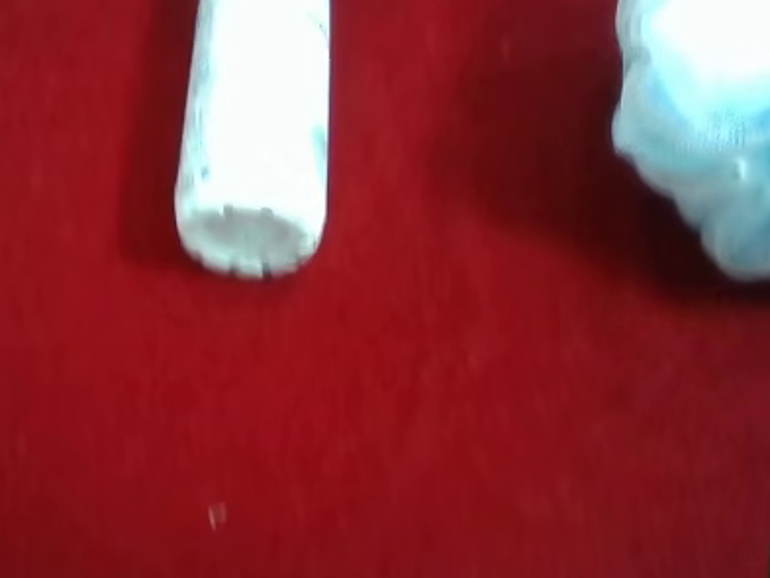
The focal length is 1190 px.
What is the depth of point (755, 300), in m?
0.416
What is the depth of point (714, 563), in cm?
36.8
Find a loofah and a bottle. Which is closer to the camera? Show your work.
Loofah: at (761, 51), depth ~ 35.2 cm
Bottle: at (255, 61), depth ~ 39.9 cm
Compare the depths: 35.2 < 39.9
Closer: loofah
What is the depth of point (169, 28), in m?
0.466
